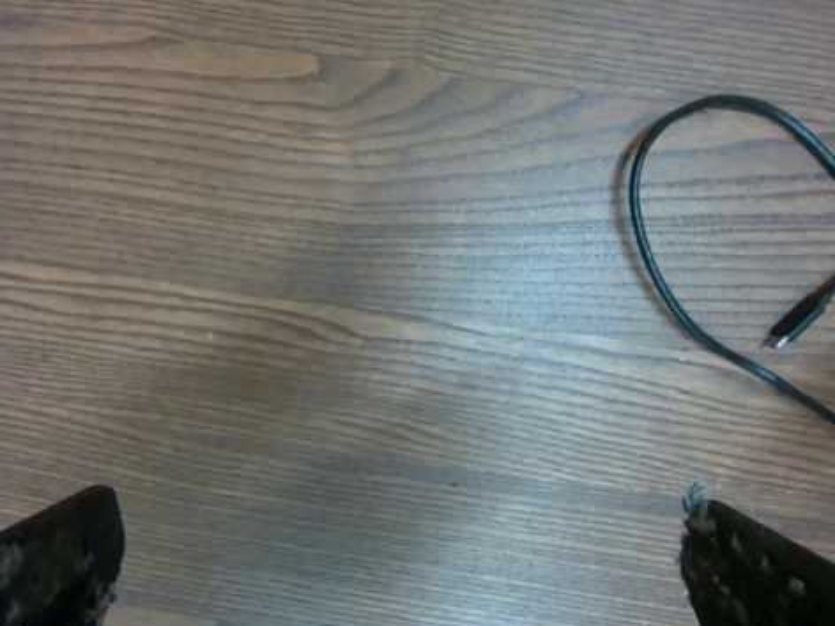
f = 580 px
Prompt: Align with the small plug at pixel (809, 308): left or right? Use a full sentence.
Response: For alignment with the small plug at pixel (809, 308), the direction of travel is right.

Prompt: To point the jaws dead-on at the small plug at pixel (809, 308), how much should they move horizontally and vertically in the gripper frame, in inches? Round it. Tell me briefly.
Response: Go 8 in to the right and 2 in down.

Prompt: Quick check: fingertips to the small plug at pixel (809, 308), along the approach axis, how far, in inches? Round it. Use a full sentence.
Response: The gripper's remaining advance to be level with the small plug at pixel (809, 308) is 7 in.

